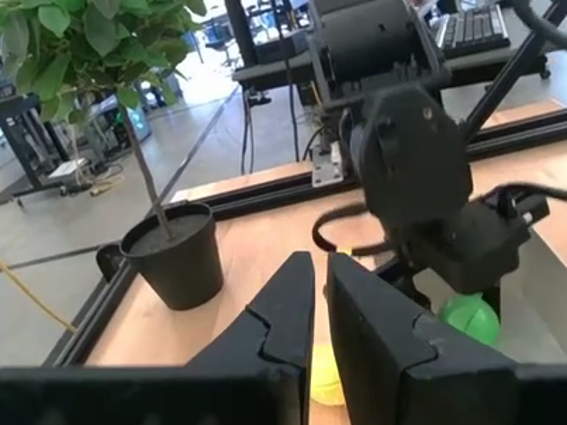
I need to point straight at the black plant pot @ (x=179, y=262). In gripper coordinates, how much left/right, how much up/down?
5.0 in to the left, 7.6 in down
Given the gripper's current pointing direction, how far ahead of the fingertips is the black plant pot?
about 14.4 in
